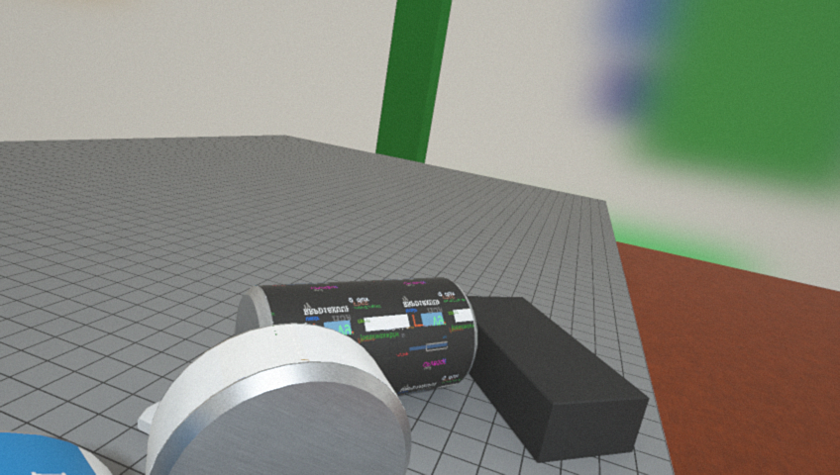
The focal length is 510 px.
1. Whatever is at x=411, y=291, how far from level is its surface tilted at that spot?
about 14 deg
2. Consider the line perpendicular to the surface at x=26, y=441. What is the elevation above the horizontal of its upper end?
about 60 deg
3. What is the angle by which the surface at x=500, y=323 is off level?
about 0 deg
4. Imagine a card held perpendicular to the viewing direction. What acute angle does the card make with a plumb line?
about 15 deg
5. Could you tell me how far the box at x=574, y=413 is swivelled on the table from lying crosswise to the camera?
about 71 deg
